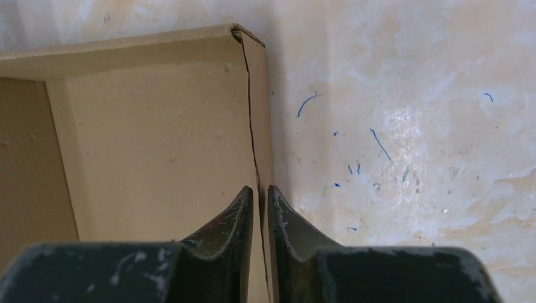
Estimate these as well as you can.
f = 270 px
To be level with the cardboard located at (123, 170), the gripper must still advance 4.8 centimetres.
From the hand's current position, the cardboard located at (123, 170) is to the left.
